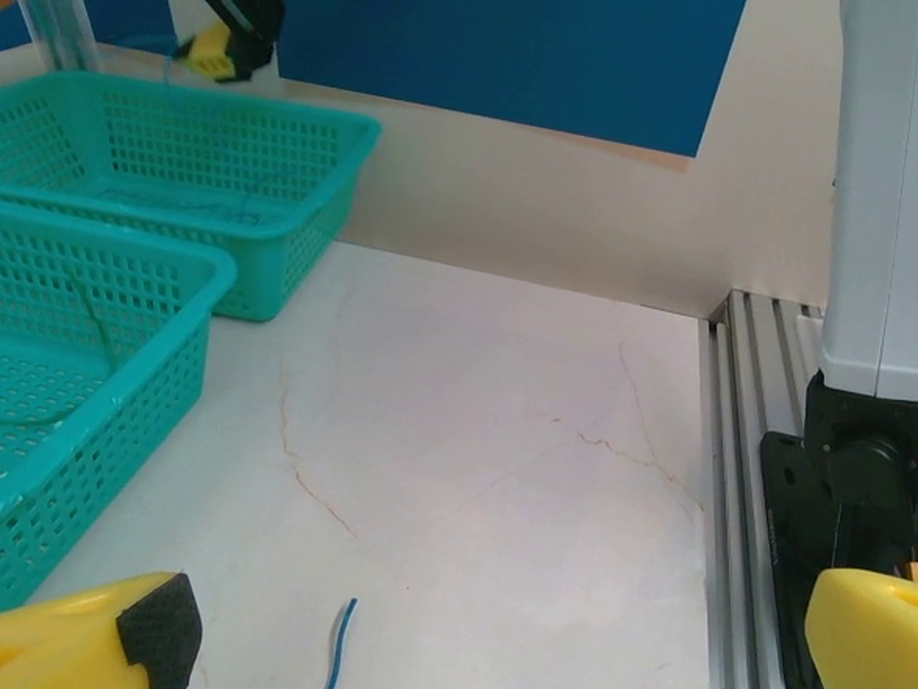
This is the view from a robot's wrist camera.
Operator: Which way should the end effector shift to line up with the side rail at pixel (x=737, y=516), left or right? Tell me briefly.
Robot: Right for the side rail at pixel (x=737, y=516).
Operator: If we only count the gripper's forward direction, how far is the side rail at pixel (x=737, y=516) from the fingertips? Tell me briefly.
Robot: Estimated 27.0 cm.
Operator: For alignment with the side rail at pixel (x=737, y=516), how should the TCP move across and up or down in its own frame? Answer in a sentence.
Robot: It's 16.7 cm to the right and 20.0 cm down in the gripper's frame.
